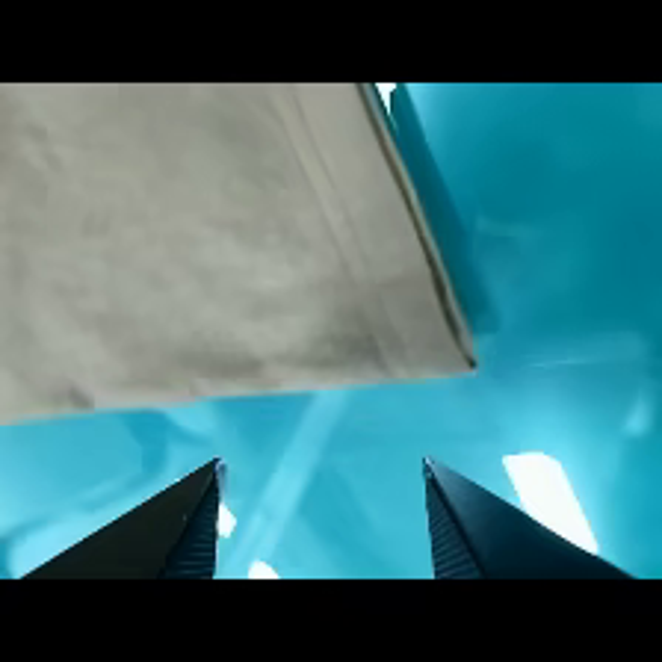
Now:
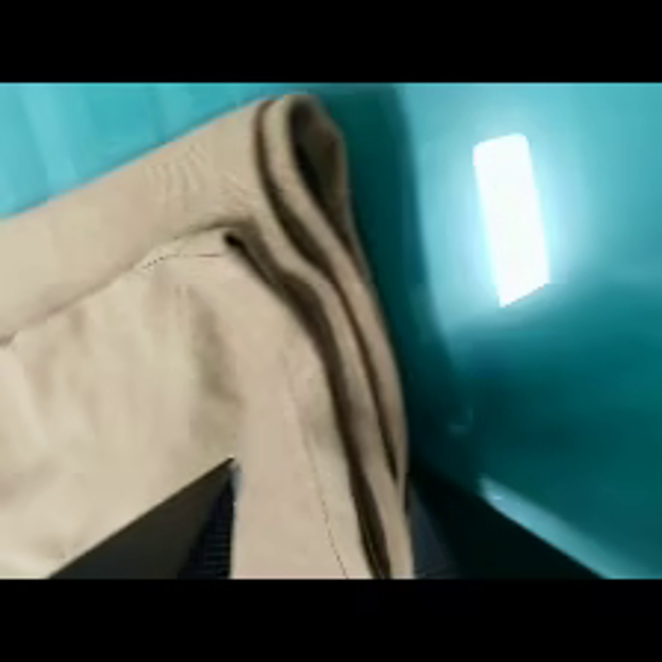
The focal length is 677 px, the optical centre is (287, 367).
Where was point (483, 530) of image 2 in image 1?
on the gripper
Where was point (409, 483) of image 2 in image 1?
on the gripper
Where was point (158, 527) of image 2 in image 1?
on the gripper
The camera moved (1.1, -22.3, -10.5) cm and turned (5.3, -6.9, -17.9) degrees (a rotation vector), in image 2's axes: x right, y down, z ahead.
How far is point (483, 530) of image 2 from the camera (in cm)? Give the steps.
Same point in image 1: it moves with the camera, so can't triangulate
Depth ≈ 14.4 cm
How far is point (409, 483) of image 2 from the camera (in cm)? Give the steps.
Same point in image 1: it moves with the camera, so can't triangulate
Depth ≈ 18.3 cm
